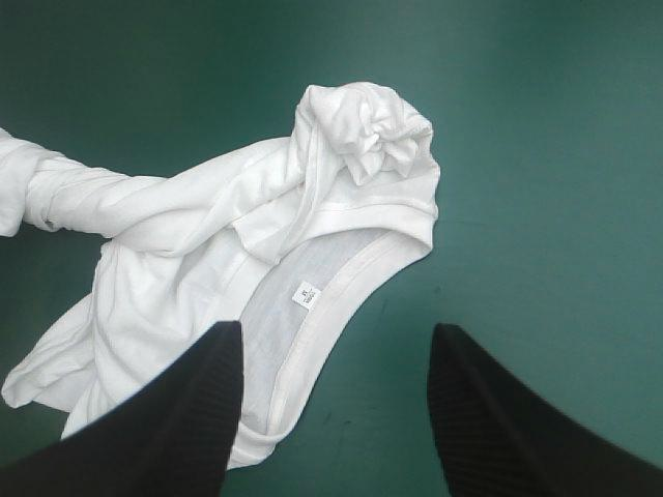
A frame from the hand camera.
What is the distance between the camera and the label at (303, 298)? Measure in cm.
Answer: 35.2 centimeters
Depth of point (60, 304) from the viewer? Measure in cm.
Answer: 38.7 centimeters
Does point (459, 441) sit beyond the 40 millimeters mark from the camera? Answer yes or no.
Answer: Yes
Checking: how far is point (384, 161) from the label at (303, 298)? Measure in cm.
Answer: 11.1 centimeters
